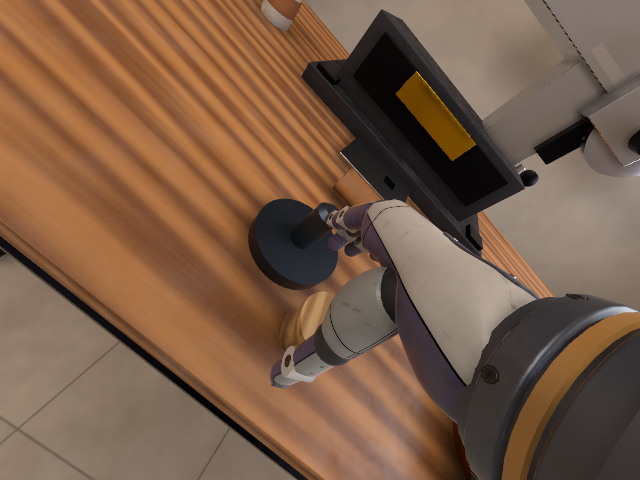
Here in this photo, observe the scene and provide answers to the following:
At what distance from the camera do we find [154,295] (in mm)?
189

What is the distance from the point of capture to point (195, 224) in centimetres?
23.4

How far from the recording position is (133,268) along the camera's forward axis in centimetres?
18.8

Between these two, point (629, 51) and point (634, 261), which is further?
point (634, 261)

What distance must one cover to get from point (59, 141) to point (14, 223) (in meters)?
0.079

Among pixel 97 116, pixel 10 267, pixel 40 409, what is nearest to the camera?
pixel 97 116

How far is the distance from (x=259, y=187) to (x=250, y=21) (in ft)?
1.420

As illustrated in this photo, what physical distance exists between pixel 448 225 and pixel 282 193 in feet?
1.398

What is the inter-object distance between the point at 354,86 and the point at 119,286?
0.541 metres

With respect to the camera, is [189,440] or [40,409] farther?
[189,440]

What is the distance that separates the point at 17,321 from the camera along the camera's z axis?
64.3cm

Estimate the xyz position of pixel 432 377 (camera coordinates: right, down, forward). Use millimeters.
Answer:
(33, 41, 71)

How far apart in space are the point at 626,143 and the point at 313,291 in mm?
609

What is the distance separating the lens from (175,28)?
347 mm

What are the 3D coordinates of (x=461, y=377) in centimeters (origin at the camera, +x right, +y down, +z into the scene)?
(3.7, 3.6, 6.2)

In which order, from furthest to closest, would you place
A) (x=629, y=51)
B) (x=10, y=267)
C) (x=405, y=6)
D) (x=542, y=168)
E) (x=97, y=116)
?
(x=542, y=168), (x=405, y=6), (x=10, y=267), (x=629, y=51), (x=97, y=116)

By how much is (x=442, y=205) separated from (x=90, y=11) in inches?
25.65

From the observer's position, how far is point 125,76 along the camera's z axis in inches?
10.33

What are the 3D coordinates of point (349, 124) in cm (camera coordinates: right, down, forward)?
(6.5, -25.3, 52.9)

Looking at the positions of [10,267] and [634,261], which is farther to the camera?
[634,261]

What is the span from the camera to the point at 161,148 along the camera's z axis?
9.80 inches

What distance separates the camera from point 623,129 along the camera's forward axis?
416 millimetres

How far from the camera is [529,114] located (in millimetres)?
499
